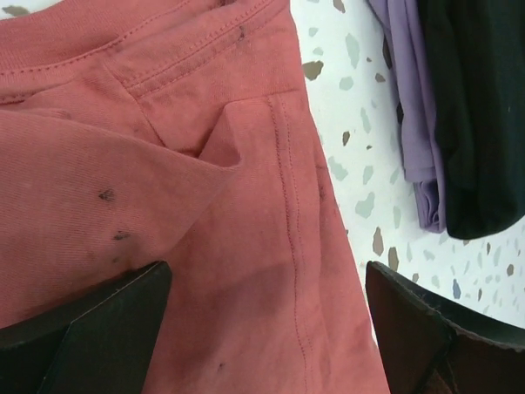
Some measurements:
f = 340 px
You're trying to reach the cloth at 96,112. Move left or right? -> left
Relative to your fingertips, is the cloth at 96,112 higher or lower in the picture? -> higher
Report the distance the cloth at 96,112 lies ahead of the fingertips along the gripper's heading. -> approximately 3 centimetres
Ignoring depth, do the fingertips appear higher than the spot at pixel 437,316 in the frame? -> yes
